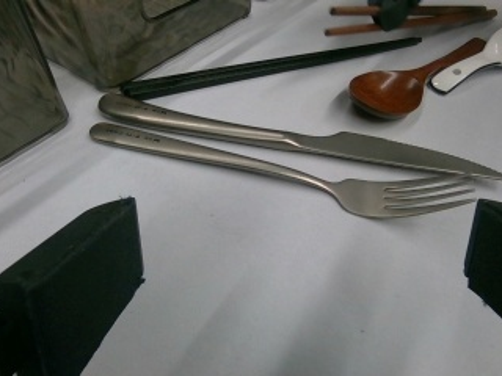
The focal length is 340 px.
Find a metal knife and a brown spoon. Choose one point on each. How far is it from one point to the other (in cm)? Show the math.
Metal knife: pixel (345, 144), depth ≈ 19.2 cm
Brown spoon: pixel (385, 91), depth ≈ 21.6 cm
Difference across the image ≈ 4.8 cm
Depth difference = 21.6 − 19.2 = 2.4 cm
Distance = √(difference across the image² + depth difference²) = √(4.8² + 2.4²) = 5.4 cm
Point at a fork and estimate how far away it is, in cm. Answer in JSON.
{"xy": [371, 199], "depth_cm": 17.4}
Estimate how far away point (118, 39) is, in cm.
18.6
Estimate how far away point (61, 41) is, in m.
0.191
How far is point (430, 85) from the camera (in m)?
0.249
